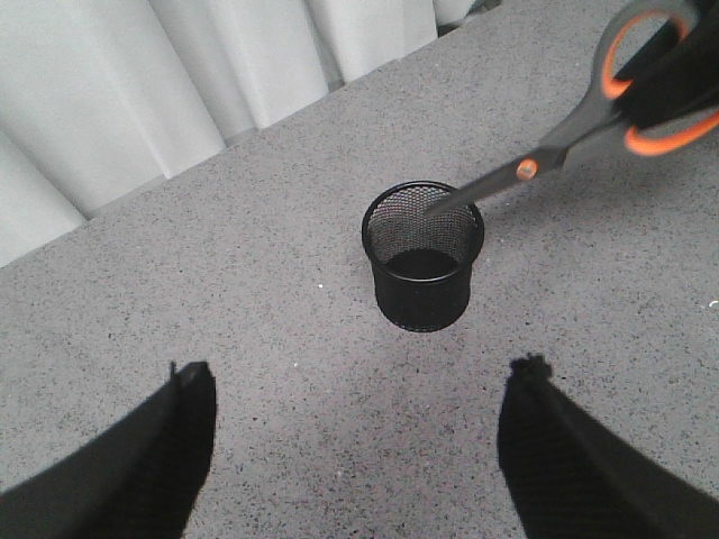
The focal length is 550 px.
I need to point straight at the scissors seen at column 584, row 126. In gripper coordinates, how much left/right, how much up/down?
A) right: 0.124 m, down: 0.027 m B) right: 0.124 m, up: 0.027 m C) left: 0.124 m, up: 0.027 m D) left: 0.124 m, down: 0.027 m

B

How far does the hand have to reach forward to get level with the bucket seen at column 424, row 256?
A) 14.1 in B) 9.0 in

A

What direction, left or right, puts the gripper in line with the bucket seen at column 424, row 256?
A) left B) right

B

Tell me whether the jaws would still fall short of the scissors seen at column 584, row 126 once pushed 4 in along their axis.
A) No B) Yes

B

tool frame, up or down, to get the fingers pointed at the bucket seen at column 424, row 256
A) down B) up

A

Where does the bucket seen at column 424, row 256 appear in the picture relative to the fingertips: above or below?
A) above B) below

A

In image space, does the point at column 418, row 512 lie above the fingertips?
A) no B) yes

A

